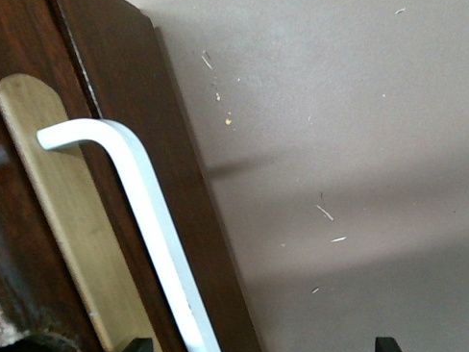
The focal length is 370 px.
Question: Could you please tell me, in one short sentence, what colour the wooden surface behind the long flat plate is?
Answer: The wooden surface is dark brown.

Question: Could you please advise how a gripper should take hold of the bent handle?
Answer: Close firmly around its straight section.

Question: the depth at the handle near [157, 235]? A rough figure will do.
Answer: ~0.14 m

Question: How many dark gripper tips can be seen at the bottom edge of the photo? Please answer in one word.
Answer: Two

Question: In this picture, the handle near [157, 235] is left of the gripper or right?
Answer: Left

